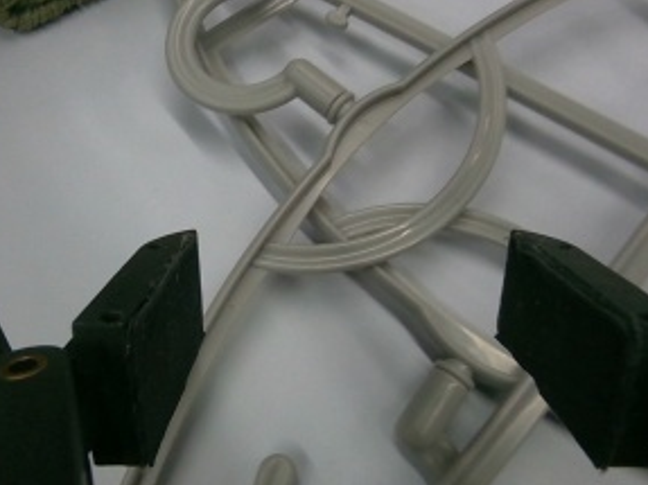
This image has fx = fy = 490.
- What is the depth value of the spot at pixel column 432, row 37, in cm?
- 19.5 cm
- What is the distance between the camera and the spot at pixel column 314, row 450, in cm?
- 15.1 cm
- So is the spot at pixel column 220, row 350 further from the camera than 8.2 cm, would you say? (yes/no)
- yes
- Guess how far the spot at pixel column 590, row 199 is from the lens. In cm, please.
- 18.3 cm
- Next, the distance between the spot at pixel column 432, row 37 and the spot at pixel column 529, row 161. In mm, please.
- 62 mm
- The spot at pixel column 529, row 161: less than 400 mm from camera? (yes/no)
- yes
